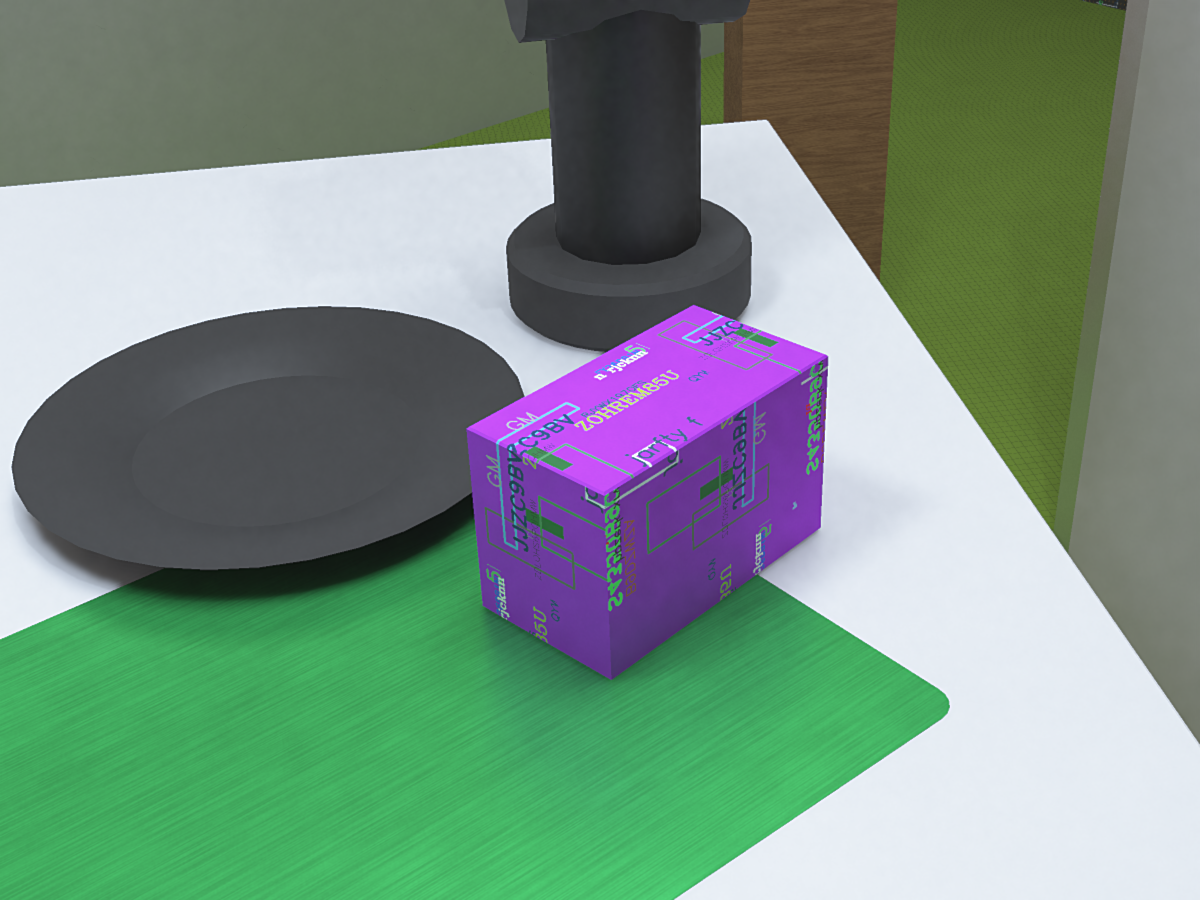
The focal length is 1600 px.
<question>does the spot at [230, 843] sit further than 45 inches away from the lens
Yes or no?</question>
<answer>No.</answer>
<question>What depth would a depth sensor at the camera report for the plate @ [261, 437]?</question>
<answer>Somewhere near 26.9 inches.</answer>
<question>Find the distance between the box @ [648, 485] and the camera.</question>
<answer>20.6 inches, roughly.</answer>
